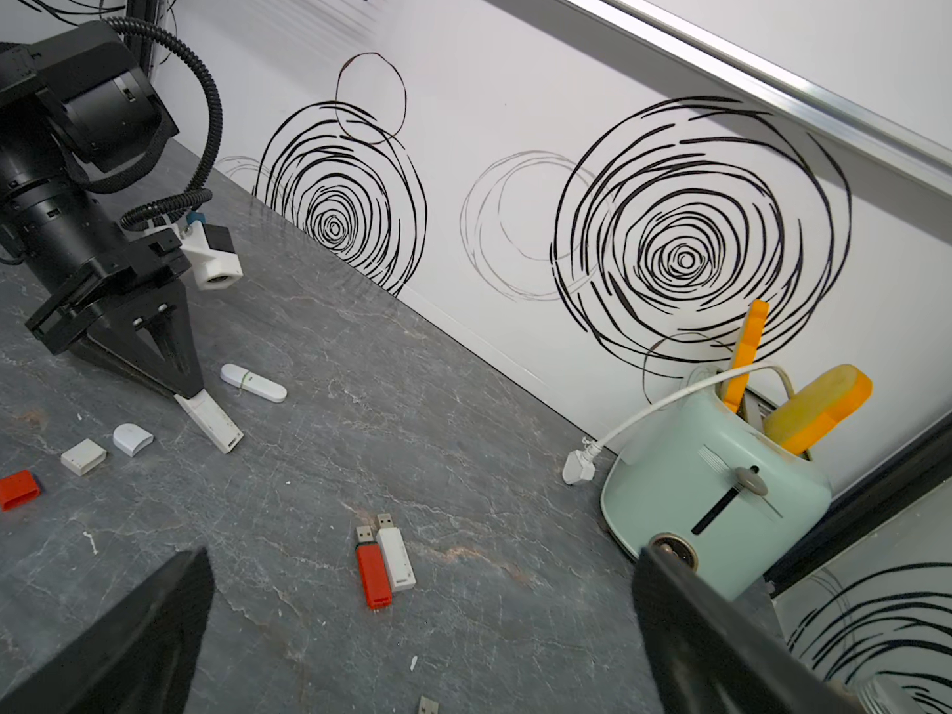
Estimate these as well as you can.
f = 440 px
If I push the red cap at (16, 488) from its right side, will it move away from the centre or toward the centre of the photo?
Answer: away from the centre
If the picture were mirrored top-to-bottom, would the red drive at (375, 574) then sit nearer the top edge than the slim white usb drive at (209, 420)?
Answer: yes
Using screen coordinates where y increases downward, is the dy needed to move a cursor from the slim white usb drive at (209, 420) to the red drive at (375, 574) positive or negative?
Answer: positive
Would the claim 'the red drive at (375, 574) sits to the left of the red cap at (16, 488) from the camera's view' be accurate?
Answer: no
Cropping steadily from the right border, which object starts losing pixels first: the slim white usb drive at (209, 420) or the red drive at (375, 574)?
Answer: the red drive
